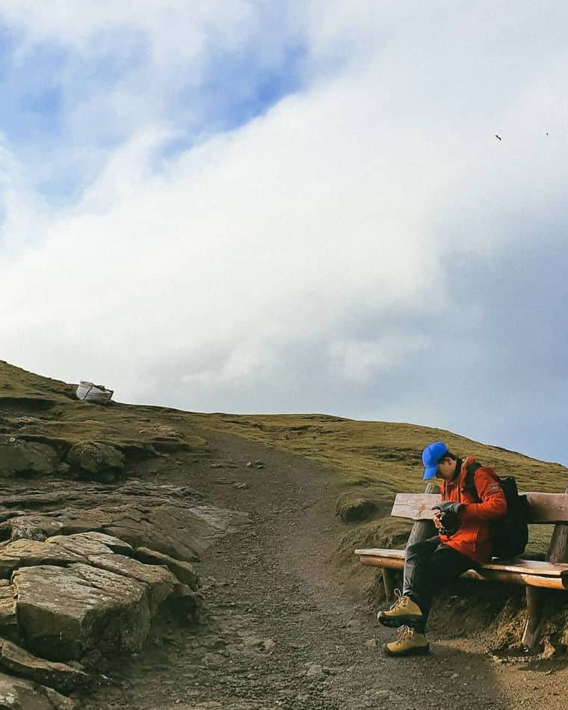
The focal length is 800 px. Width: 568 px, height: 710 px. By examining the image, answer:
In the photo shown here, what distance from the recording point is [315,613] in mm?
10593

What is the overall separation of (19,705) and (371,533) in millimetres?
7378

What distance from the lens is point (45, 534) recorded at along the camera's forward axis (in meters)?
10.9

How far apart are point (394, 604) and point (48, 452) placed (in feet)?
35.8

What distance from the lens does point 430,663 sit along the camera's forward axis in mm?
8422

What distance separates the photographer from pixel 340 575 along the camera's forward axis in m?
12.1

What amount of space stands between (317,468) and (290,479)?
111 cm

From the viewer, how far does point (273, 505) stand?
56.3 ft

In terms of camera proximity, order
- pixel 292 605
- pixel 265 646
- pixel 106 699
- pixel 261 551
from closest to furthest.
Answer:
1. pixel 106 699
2. pixel 265 646
3. pixel 292 605
4. pixel 261 551

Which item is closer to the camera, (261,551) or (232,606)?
(232,606)

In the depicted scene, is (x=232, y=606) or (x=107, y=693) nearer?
(x=107, y=693)

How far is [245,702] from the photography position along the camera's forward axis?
753 centimetres

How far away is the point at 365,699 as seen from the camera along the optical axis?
7.49 m

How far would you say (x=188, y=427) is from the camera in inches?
979

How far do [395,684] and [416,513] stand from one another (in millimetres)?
2897

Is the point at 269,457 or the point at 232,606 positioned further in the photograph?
the point at 269,457

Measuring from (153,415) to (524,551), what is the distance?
18879 mm

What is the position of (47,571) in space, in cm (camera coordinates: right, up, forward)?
(-262, -241, 879)

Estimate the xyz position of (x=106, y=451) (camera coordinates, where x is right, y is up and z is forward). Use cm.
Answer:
(-410, -225, 1843)

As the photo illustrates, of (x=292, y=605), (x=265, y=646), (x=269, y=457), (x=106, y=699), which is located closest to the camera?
(x=106, y=699)

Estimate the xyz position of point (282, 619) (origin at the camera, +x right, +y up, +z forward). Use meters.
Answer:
(-0.01, -3.48, 10.31)

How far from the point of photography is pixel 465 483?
8.92 metres

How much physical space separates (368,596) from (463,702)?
3.56 m
